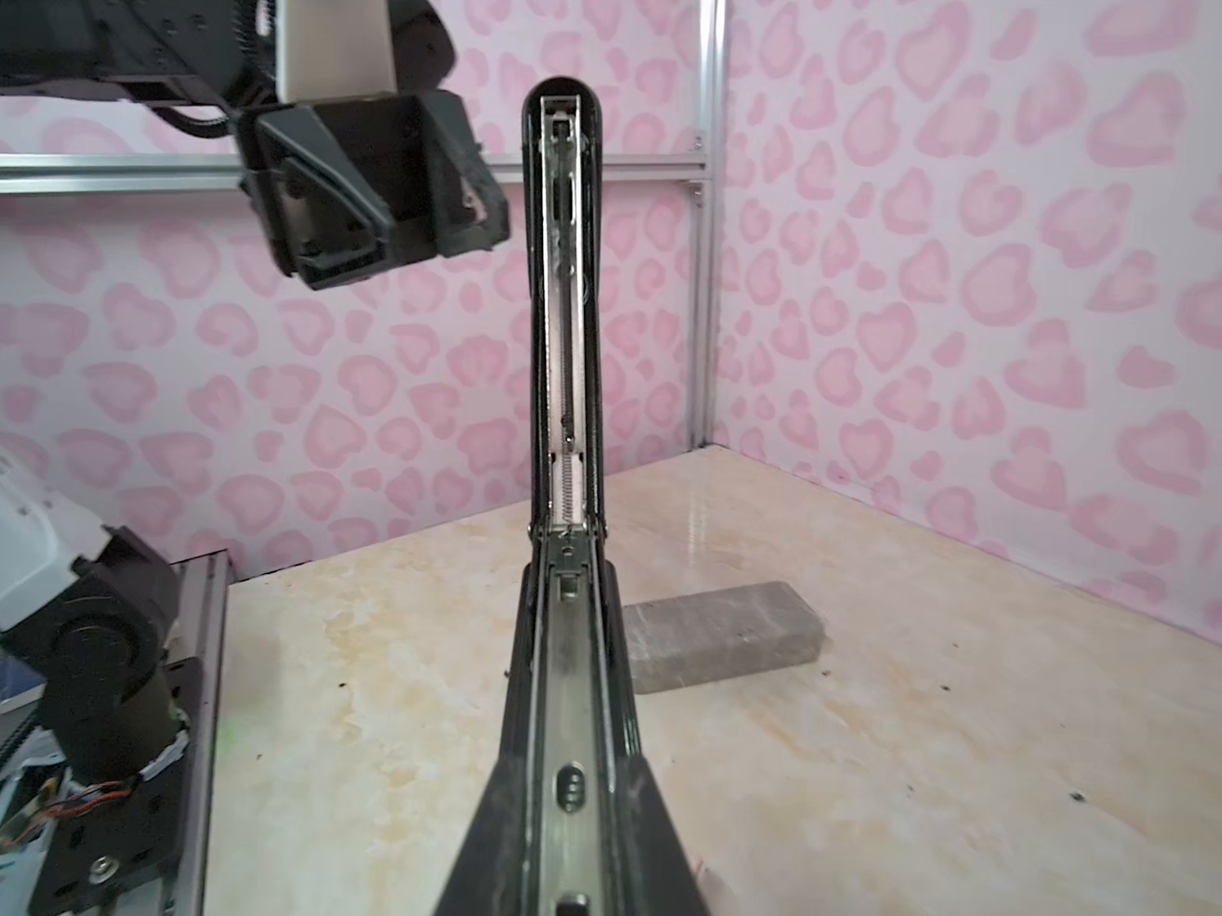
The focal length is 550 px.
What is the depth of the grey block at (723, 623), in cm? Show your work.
Actual span ~ 6.8 cm
Endpoints: (717, 590), (733, 677)
Apparent span = sqrt((733 - 717)**2 + (677 - 590)**2) = 88 px
Depth = focal length * actual span / apparent span = 550 * 6.8 / 88 = 42.5 cm
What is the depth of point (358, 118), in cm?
23.7
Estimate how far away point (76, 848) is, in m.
0.33
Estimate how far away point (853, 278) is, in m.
0.68
